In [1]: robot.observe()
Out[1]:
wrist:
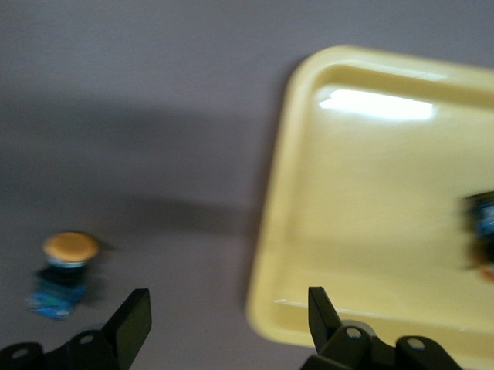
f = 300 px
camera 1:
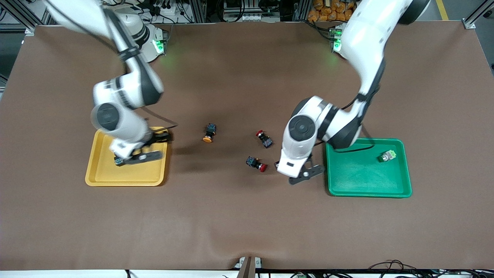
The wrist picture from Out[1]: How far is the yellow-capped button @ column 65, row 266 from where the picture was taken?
about 26.8 cm
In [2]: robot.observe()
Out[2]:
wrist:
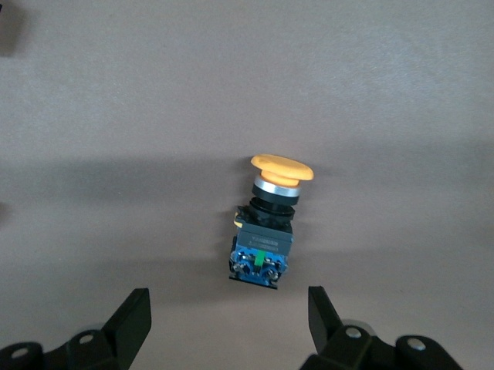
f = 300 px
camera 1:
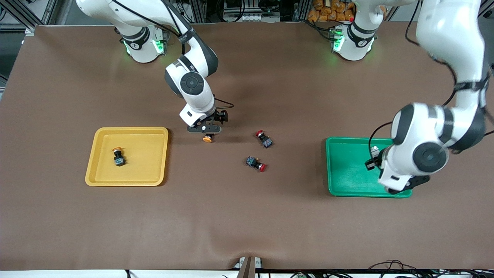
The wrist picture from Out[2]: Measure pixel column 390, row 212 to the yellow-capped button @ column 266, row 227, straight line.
about 9.5 cm
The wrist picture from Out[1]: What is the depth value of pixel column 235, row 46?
about 24.6 cm
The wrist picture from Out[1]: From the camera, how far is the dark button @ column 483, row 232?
about 26.8 cm
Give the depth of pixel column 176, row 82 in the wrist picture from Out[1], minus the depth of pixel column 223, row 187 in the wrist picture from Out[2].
4.6 cm
